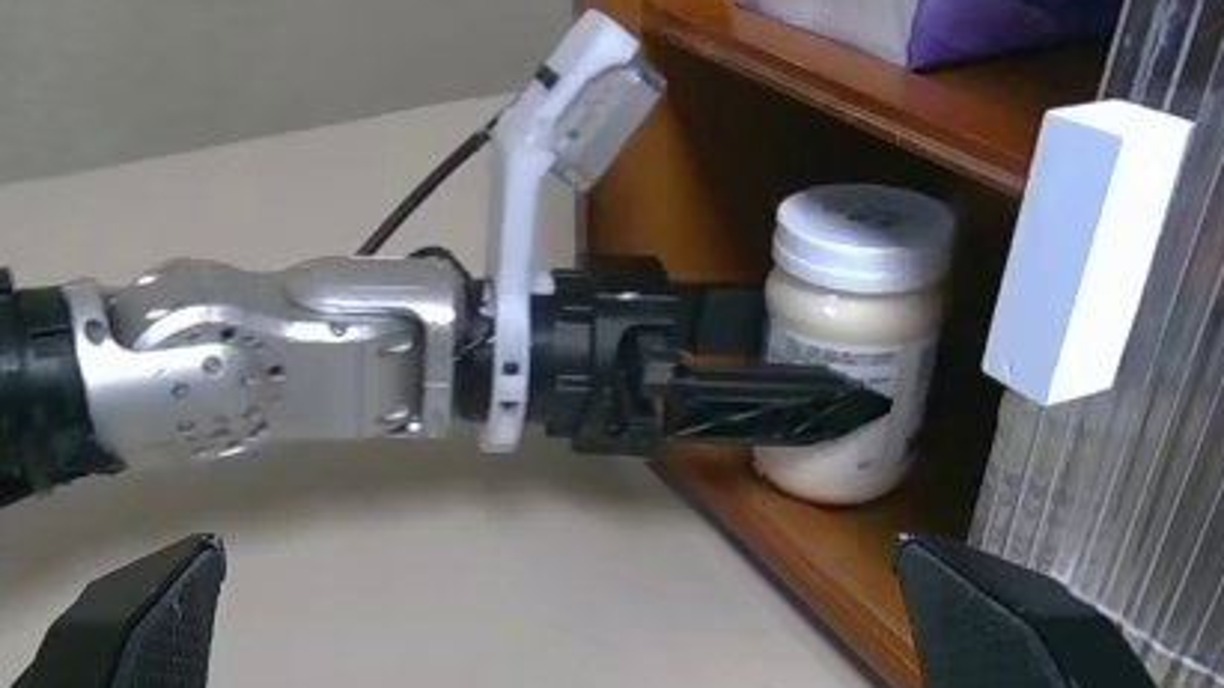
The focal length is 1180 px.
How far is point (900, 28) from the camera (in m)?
0.289
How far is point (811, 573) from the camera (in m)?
0.376
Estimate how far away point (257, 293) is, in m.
0.332
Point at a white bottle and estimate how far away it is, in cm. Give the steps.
Position in the image: (865, 254)
Opposite edges: (770, 333), (932, 355)
Apparent size = √((932 − 770)² + (355 − 333)²) = 163 px
Real size ≈ 4.8 cm
Depth = focal length × real size ÷ apparent size = 1180 × 4.8 ÷ 163 = 34.7 cm
